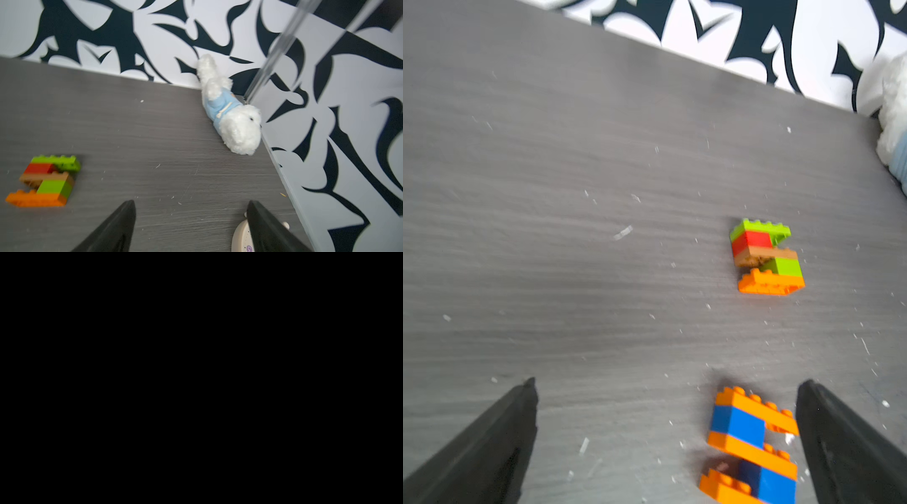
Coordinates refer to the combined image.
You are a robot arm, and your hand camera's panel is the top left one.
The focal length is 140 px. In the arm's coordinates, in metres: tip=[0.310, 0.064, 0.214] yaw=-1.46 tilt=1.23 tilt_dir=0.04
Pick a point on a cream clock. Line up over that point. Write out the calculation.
Cream clock: pixel (239, 240)
Where the gripper would land: (172, 245)
Gap right in the picture ≈ 0.110 m
Gap up in the picture ≈ 0.007 m
Picture right, in the arm's axes = (cos(yaw), sin(yaw)) = (cos(-1.46), sin(-1.46)) = (0.111, -0.994)
Picture up, in the arm's axes = (-sin(yaw), cos(yaw)) = (0.994, 0.111)
Move = gap right × picture right + gap up × picture up = 0.110 × (0.111, -0.994) + 0.007 × (0.994, 0.111) = (0.019, -0.109) m
New position = tip + move = (0.310, 0.064) + (0.019, -0.109) = (0.329, -0.045) m
Length of the move = √(0.019² + (-0.109)²) = 0.111 m
Lined up to begin with (within 0.02 m)? 0.111 ≥ 0.02, so no
